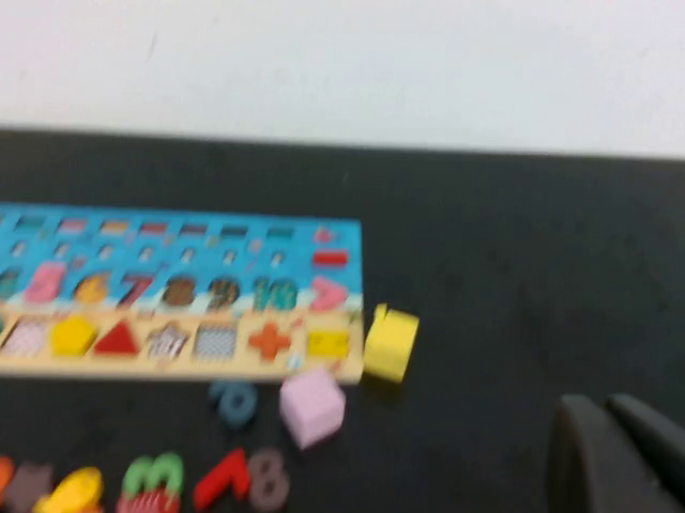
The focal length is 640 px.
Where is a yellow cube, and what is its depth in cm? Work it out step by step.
Position in the image: (391, 337)
Endpoints: (367, 336), (411, 349)
Size in pixels = √((411 - 367)² + (349 - 336)²) = 46 px
Actual size ≈ 3.5 cm
Distance = focal length · actual size / size in pixels = 640 · 3.5 / 46 = 48.7 cm
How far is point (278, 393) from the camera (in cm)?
48.5
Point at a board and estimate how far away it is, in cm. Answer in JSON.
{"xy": [115, 293], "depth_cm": 54.8}
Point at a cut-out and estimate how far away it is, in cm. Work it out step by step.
Position in the image: (215, 339)
Endpoints: (195, 339), (235, 344)
Size in pixels = √((235 - 195)² + (344 - 339)²) = 40 px
Actual size ≈ 3.2 cm
Distance = focal length · actual size / size in pixels = 640 · 3.2 / 40 = 51.2 cm
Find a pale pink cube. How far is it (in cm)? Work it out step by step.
Position in the image: (313, 400)
Endpoints: (297, 375), (328, 435)
Size in pixels = √((328 - 297)² + (435 - 375)²) = 68 px
Actual size ≈ 4.7 cm
Distance = focal length · actual size / size in pixels = 640 · 4.7 / 68 = 44.2 cm
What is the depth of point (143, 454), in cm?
44.2
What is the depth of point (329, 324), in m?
0.542
